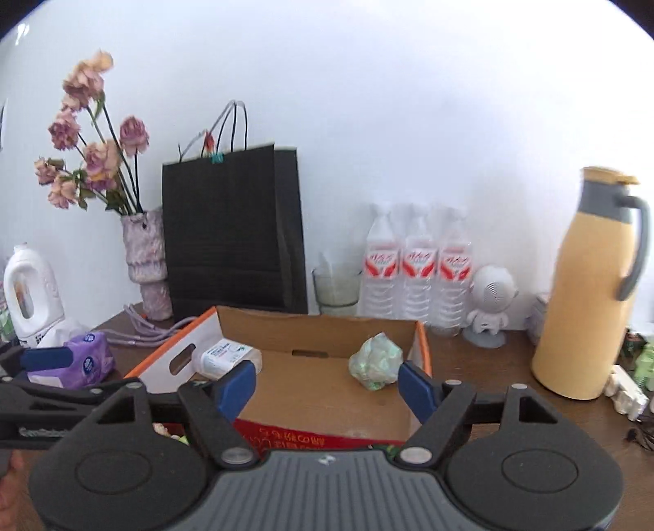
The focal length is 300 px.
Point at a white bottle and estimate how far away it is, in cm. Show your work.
Position in the image: (378, 301)
Edges: (364, 260), (399, 263)
Span in pixels = sqrt((399 - 364)^2 + (263 - 260)^2) = 35 px
Physical span: about 5.8 cm
Depth = focal length * physical span / span in pixels = 300 * 5.8 / 35 = 49.7 cm
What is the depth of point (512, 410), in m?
0.069
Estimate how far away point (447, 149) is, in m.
0.441
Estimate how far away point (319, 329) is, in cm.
44.9
